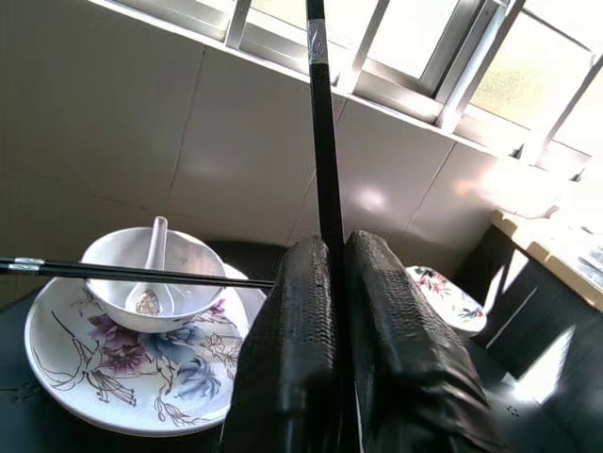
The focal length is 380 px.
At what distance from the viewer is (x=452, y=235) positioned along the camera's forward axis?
69.5 centimetres

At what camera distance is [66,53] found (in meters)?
0.426

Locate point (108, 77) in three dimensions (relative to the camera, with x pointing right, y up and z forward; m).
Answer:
(-0.228, 0.169, 0.447)

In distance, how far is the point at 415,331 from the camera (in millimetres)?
61

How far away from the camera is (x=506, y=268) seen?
64.7 cm

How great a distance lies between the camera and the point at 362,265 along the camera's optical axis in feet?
0.258

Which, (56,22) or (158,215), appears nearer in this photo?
(56,22)

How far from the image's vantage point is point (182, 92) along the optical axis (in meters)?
0.472

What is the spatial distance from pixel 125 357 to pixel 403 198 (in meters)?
0.467

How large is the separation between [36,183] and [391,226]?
529 millimetres

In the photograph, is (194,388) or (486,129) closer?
(194,388)

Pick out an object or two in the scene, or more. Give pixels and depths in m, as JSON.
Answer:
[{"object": "small floral dish", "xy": [452, 297], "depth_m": 0.590}]

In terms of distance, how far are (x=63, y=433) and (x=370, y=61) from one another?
23.82 inches

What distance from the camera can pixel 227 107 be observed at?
49.1 cm

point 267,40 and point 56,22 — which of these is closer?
point 56,22

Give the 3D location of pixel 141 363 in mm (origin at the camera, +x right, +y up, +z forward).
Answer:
(-139, -123, 330)

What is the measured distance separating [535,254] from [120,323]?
588 millimetres

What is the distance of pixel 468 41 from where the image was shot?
1.992ft
